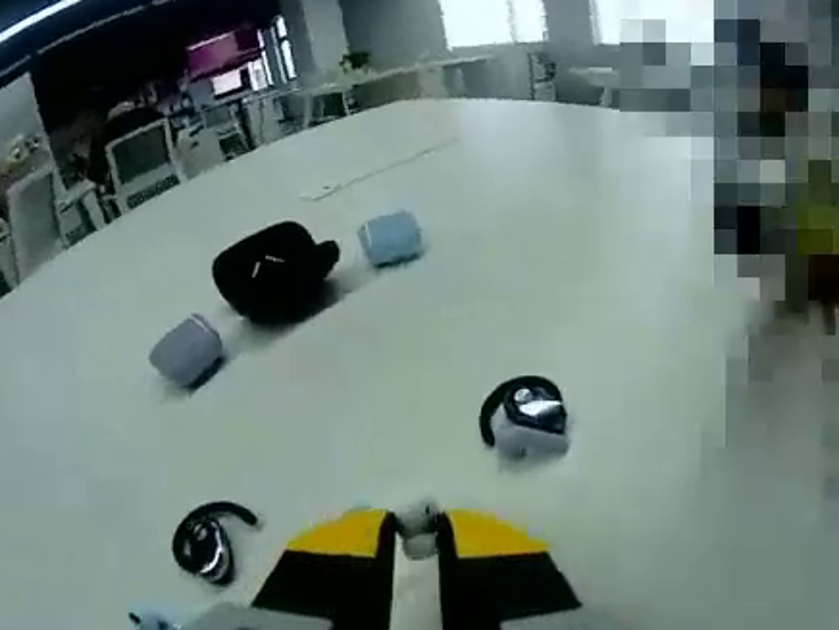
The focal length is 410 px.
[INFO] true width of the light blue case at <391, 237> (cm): 5.1
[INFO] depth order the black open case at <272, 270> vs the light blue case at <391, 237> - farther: light blue case
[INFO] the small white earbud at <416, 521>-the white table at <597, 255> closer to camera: small white earbud
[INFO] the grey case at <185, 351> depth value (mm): 245
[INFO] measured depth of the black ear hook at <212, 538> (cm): 14.9
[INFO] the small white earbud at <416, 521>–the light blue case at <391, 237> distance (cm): 25.2
